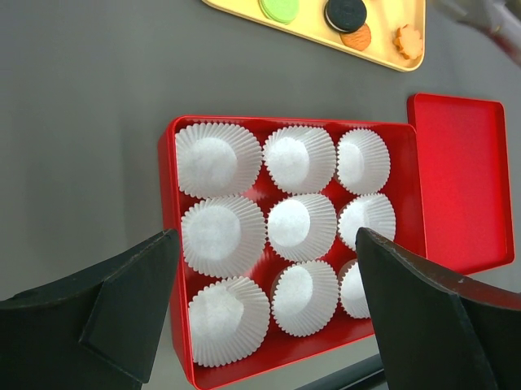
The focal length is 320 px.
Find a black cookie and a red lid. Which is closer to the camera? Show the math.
Black cookie: pixel (346, 15), depth: about 34.5 cm
Red lid: pixel (461, 137), depth: about 44.9 cm
Comparison: 34.5 < 44.9
Closer to the camera: black cookie
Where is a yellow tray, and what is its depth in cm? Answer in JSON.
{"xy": [387, 15], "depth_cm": 39.5}
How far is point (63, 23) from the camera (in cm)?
24.6
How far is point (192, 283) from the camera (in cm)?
27.2
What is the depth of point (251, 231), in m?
0.28
